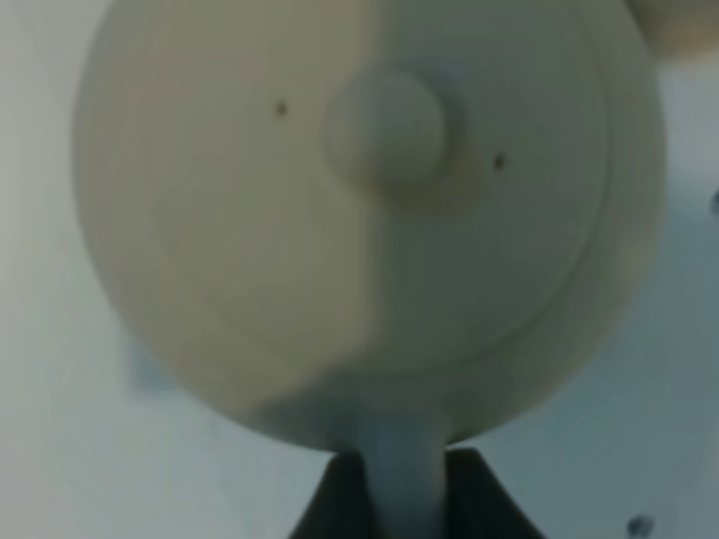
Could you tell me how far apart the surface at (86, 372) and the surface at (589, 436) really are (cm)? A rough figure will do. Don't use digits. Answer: Thirteen centimetres
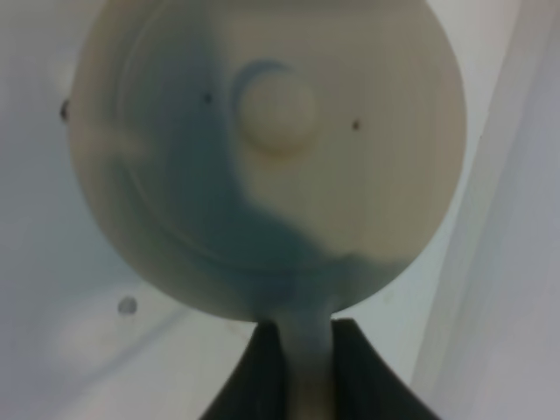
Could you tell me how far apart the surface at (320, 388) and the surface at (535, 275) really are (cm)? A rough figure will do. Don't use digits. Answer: Thirty centimetres
